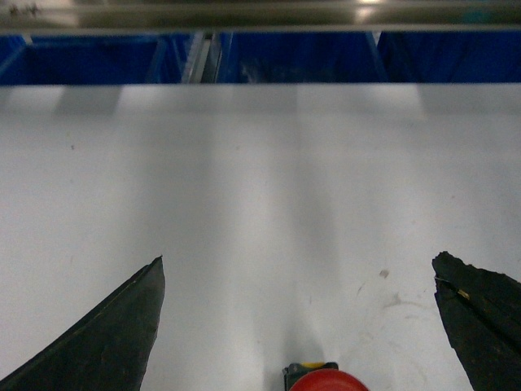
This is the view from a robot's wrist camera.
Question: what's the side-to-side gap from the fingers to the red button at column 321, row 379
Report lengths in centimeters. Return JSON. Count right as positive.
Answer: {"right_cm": 1.1}

